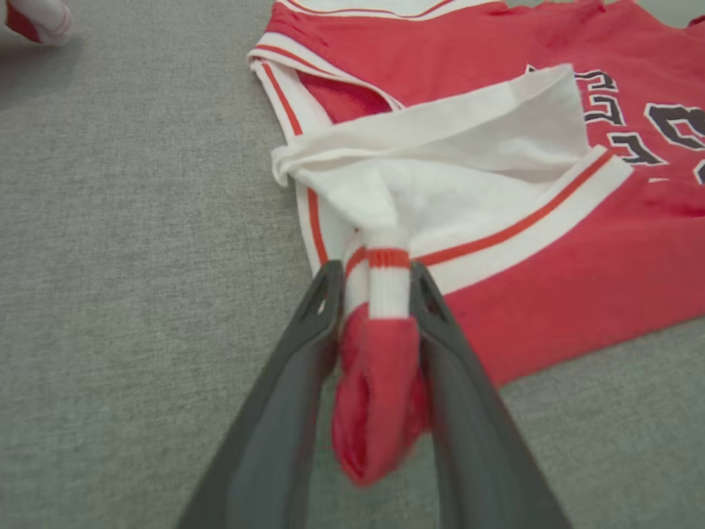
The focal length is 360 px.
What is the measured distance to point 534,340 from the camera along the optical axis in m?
0.126

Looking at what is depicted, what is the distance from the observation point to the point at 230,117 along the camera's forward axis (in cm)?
16.3

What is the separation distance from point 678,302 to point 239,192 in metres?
0.184

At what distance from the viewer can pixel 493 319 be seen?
0.406 ft

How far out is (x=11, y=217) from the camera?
0.128 metres

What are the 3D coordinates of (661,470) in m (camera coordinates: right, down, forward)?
(0.100, 0.067, 0.111)

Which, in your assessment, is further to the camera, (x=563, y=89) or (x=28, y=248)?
(x=563, y=89)

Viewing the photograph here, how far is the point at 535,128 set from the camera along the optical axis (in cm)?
14.9

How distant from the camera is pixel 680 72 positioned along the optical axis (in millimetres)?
234

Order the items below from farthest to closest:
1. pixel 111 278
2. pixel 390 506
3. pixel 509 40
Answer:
pixel 509 40 → pixel 111 278 → pixel 390 506

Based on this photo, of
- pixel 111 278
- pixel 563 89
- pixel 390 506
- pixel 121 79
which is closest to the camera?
pixel 390 506

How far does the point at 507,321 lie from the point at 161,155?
0.151m

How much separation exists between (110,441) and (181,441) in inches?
0.75

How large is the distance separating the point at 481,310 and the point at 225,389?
0.283 ft

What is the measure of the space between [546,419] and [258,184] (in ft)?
0.437

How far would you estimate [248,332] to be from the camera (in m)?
0.117

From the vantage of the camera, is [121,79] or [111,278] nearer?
[111,278]

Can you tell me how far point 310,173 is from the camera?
13.5 cm

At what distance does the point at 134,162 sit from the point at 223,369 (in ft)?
0.311

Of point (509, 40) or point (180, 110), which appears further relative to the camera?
point (509, 40)

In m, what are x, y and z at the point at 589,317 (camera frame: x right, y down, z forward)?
(0.089, 0.020, 0.132)

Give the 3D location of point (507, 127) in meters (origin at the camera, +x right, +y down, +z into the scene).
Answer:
(0.065, -0.057, 0.146)

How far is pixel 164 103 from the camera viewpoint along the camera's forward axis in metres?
0.166
